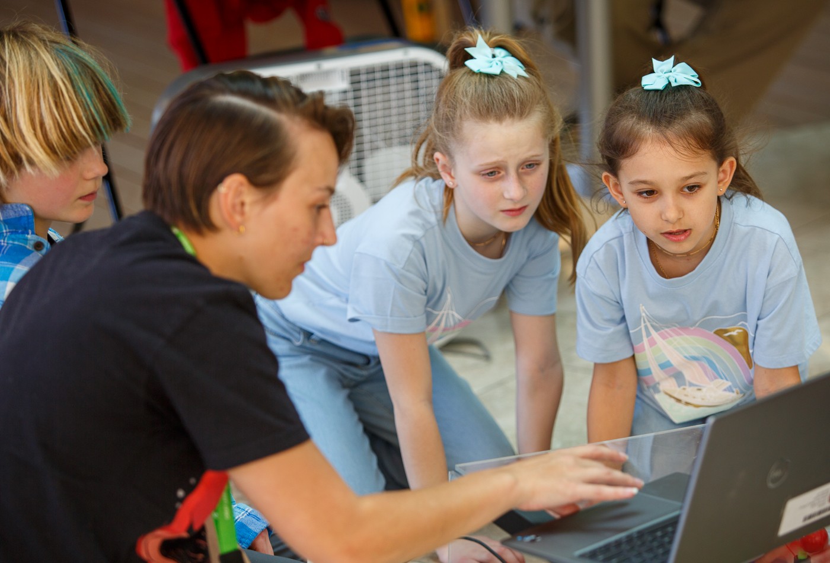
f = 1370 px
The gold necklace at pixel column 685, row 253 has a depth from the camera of 183 cm.
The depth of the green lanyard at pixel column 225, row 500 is 150 cm.
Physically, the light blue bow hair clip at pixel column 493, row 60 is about 9 cm in length.
